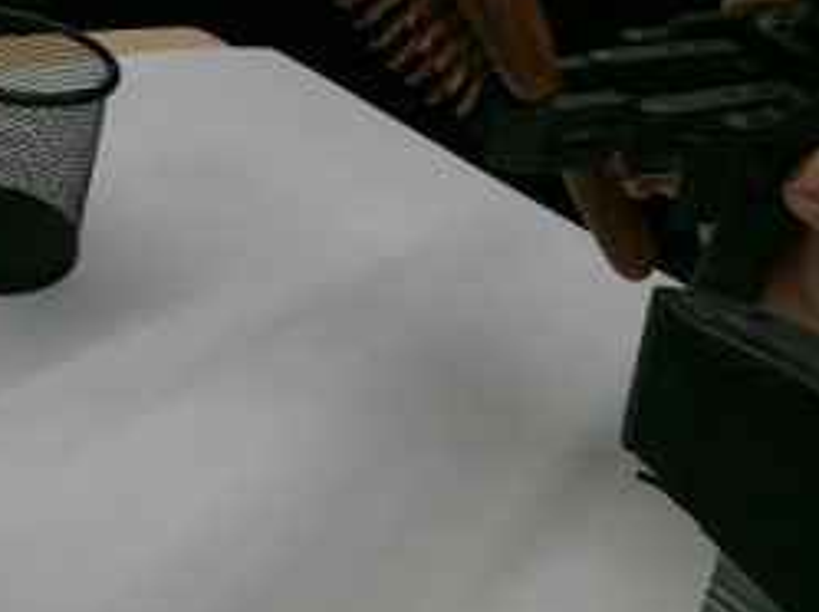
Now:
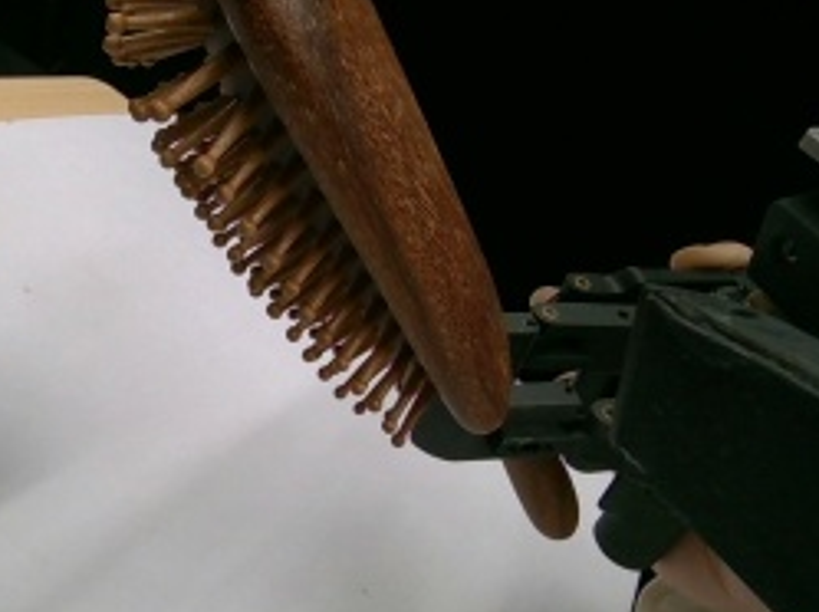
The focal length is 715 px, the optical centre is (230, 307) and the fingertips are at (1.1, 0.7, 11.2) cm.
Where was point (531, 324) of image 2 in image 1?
[584, 61]
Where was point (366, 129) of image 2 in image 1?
out of view
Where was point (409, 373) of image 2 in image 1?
[468, 48]
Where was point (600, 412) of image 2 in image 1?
[648, 108]
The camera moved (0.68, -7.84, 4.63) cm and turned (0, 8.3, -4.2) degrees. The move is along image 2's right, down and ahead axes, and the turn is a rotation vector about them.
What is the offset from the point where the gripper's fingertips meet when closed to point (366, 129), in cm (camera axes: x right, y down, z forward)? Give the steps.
In image 1: out of view, so can't triangulate
Estimated depth ≈ 10.4 cm
Right of the camera = (x - centre x) · depth / focal length = (366 - 230) · 10.4 / 715 = 2.0 cm
Down from the camera = (y - centre y) · depth / focal length = (129 - 307) · 10.4 / 715 = -2.6 cm
Offset = (right, down, depth) - fingertips = (2.0, -2.6, 10.4) - (1.1, 0.7, 11.2) = (0.9, -3.3, -0.8) cm
Between the fingers? no
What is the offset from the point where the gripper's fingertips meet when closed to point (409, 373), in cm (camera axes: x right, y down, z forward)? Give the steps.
In image 1: (468, 48)
Lens distortion: small
With the camera's turn undone = (468, 48) rotated by (0, -8.3, 4.2) degrees = (375, 72)
Parallax in y = 72 - 373 = -301 px
Pixels from centre = 72 - 307 = -235 px
Depth = (focal length · move down - pixels from centre · move ahead) / parallax = (715 · (-7.84) - (-235) · 4.63) / (-301) = (-5605.6 - (-1088.05)) / (-301) = -4517.55 / (-301) = 15.0 cm
Right of the camera = (x - centre x) · depth / focal length = (409 - 230) · 15.0 / 715 = 3.8 cm
Down from the camera = (y - centre y) · depth / focal length = (373 - 307) · 15.0 / 715 = 1.4 cm
Offset = (right, down, depth) - fingertips = (3.8, 1.4, 15.0) - (1.1, 0.7, 11.2) = (2.7, 0.7, 3.8) cm
Between the fingers? no
